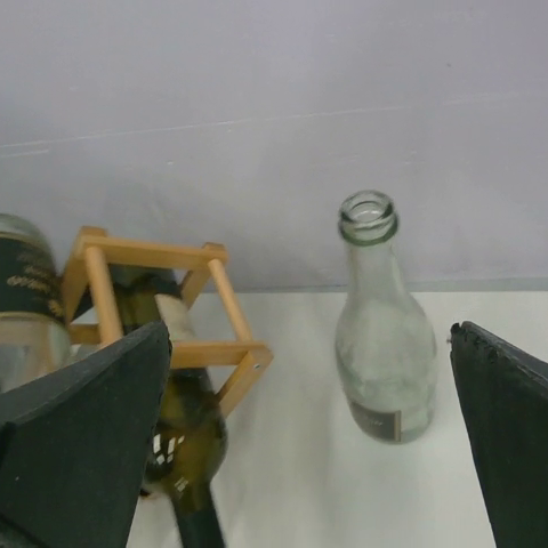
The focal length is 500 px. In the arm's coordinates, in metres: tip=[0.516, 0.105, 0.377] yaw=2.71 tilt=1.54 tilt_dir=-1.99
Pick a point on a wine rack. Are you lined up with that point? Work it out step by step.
Wine rack: at (99, 250)
Going straight down, the gripper lands at: (380, 541)
Error right in the image: about -0.186 m
Error up in the image: about 0.165 m
Image right, in the arm's axes = (cos(yaw), sin(yaw)) = (cos(2.71), sin(2.71)) = (-0.908, 0.418)
Image up, in the arm's axes = (-sin(yaw), cos(yaw)) = (-0.418, -0.908)
Move = error right * image right + error up * image up = -0.186 * (-0.908, 0.418) + 0.165 * (-0.418, -0.908) = (0.100, -0.228) m
Goal = tip + move = (0.516, 0.105) + (0.100, -0.228) = (0.616, -0.123) m
Distance to move = sqrt(0.100^2 + (-0.228)^2) = 0.249 m
Lined up (within 0.02 m)? 0.249 >= 0.02, so no
